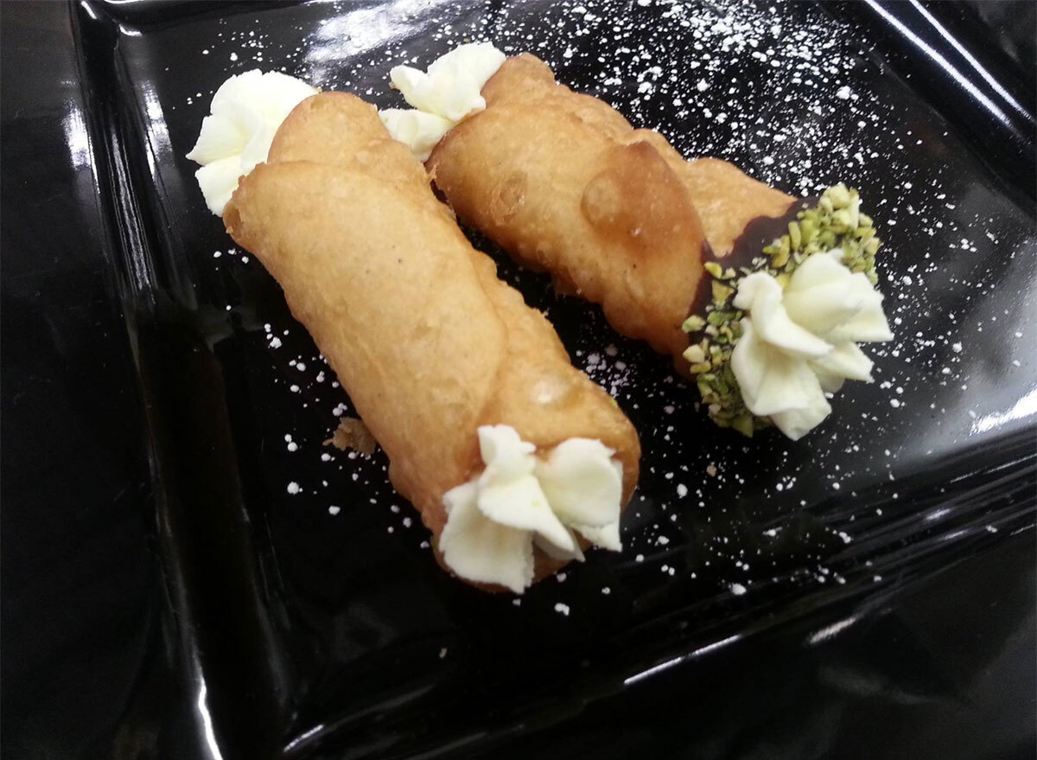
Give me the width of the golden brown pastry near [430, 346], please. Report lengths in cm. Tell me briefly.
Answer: Around 4.0 cm across.
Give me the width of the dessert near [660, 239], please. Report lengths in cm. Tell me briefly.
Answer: Around 4.2 cm across.
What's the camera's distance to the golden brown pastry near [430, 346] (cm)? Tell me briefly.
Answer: 23.9 cm from the camera.
